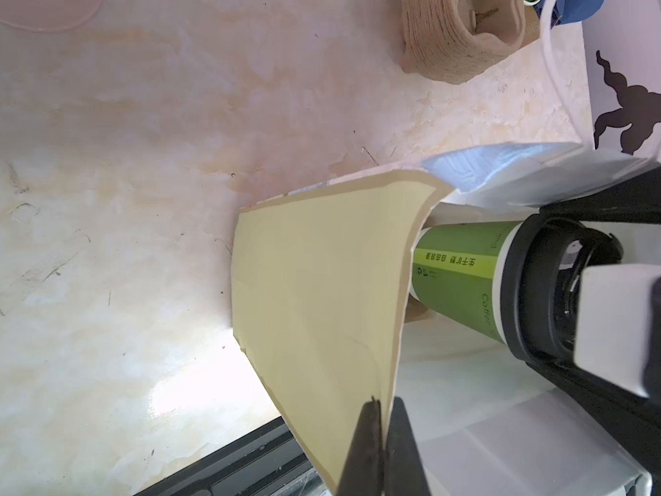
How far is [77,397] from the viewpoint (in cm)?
29.0

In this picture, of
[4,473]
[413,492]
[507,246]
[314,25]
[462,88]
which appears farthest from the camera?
[462,88]

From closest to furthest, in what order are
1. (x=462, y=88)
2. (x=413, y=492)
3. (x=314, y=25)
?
(x=413, y=492)
(x=314, y=25)
(x=462, y=88)

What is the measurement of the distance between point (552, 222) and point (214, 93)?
297 millimetres

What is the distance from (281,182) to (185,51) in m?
0.13

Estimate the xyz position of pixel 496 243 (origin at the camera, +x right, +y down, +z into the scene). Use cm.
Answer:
(9.5, -0.2, 17.3)

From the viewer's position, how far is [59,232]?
28.0 cm

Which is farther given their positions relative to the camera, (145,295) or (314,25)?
(314,25)

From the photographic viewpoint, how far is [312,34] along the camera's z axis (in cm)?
34.5

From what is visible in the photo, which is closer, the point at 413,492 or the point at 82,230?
the point at 413,492

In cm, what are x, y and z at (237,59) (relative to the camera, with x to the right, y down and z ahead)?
(-8.5, -16.7, 31.9)

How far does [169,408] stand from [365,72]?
37.3 cm

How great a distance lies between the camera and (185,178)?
308 millimetres

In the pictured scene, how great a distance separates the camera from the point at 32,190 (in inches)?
10.75

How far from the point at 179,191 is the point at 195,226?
1.22 inches

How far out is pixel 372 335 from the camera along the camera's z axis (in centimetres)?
9.6

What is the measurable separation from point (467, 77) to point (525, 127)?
21.0 centimetres

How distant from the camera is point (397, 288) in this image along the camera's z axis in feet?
0.29

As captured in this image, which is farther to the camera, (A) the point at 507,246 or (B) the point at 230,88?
(B) the point at 230,88

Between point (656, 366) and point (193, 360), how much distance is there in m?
0.33

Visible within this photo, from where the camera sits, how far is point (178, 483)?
1.042ft

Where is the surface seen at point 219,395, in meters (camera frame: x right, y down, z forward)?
(-0.099, 0.128, 0.327)

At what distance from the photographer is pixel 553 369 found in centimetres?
16.4
